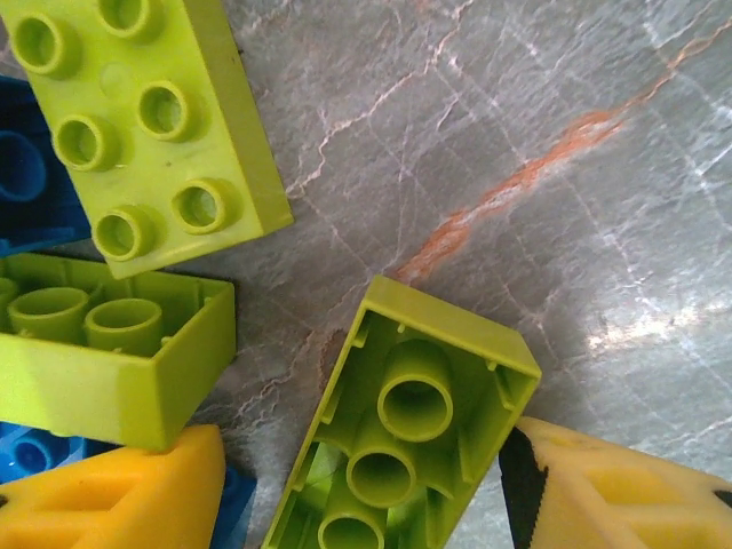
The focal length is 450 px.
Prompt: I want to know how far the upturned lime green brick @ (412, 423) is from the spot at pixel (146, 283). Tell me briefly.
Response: 6.4 centimetres

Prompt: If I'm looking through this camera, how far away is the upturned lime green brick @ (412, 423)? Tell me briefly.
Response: The upturned lime green brick @ (412, 423) sits about 8.3 centimetres away.

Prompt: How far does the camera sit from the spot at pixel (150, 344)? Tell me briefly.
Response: I'd say 8.2 centimetres.

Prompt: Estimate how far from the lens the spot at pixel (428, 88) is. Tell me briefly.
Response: About 8.6 centimetres from the camera.

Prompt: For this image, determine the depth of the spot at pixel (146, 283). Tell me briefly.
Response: Approximately 9.8 centimetres.

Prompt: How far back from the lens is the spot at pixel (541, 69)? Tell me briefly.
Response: Close to 8.2 centimetres.

